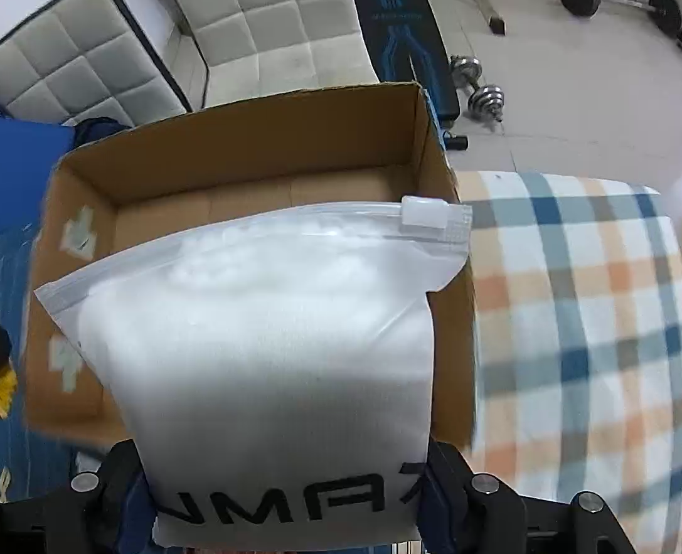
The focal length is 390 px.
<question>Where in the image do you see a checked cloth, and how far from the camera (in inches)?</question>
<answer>(576, 319), 12.0 inches</answer>
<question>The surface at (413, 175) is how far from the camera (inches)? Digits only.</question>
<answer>13.6</answer>
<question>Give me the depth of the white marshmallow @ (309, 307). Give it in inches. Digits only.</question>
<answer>can't see any white marshmallow</answer>
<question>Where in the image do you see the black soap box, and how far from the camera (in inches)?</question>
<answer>can't see any black soap box</answer>
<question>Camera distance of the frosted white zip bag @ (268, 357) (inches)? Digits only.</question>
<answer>3.0</answer>
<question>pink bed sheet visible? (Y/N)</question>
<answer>N</answer>
